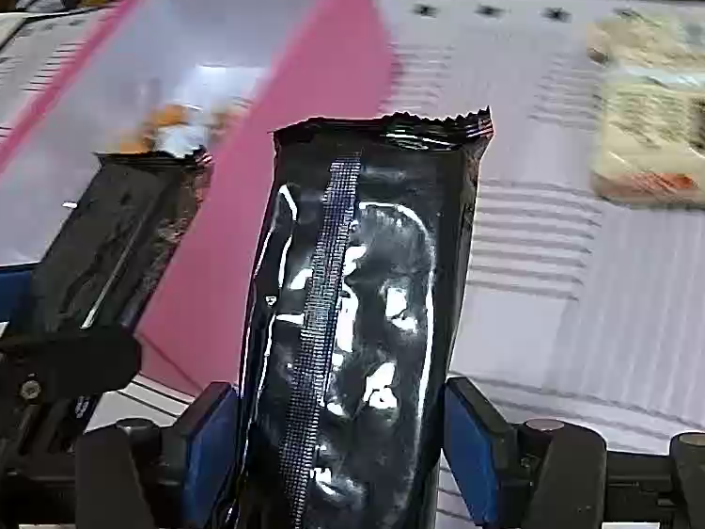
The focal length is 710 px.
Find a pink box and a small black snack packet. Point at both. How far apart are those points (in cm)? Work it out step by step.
Pink box: pixel (322, 29), depth ≈ 40.5 cm
Small black snack packet: pixel (358, 276), depth ≈ 14.6 cm
Difference in the image plane ≈ 13.3 cm
Depth difference = 40.5 - 14.6 = 25.9 cm
Straight-line distance = sqrt(difference in the image plane^2 + depth difference^2) = sqrt(13.3^2 + 25.9^2) = 29.1 cm
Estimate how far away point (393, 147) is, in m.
0.159
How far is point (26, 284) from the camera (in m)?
0.204
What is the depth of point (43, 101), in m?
0.466
